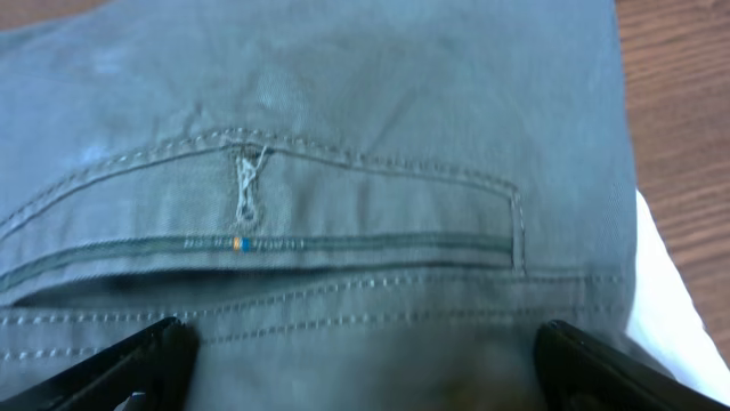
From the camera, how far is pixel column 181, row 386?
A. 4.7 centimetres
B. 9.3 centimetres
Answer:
B
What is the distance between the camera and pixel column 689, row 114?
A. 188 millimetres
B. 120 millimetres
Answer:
A
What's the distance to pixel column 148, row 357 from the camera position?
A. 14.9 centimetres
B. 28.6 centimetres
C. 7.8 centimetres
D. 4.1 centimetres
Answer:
C
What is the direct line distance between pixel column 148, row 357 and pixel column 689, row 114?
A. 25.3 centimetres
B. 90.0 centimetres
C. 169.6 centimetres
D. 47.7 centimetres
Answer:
A
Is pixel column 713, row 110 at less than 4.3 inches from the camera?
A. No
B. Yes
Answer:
A
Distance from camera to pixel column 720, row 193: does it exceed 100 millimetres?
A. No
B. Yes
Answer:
B
